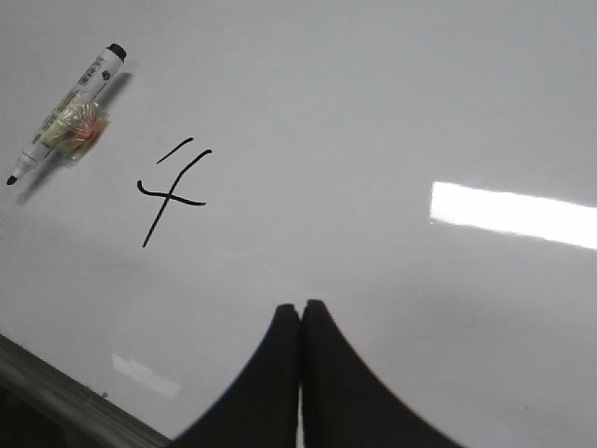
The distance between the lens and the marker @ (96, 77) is 36 cm.
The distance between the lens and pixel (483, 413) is 21 cm.
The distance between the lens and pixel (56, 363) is 29 cm.
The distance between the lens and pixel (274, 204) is 29 cm.
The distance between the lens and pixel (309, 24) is 35 cm.
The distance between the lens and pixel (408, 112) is 28 cm.
